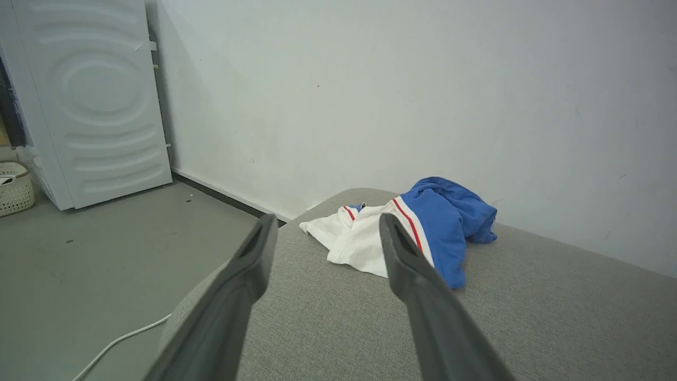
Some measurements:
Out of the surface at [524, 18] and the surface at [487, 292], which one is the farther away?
The surface at [524, 18].
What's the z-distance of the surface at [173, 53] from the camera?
45.4 inches.
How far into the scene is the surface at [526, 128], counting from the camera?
22.0 inches.
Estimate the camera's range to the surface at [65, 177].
39.5 inches.
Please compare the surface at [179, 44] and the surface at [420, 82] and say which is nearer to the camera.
The surface at [420, 82].
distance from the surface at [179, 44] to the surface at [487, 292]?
54.6 inches.
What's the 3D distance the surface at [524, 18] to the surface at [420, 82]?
9.2 inches.
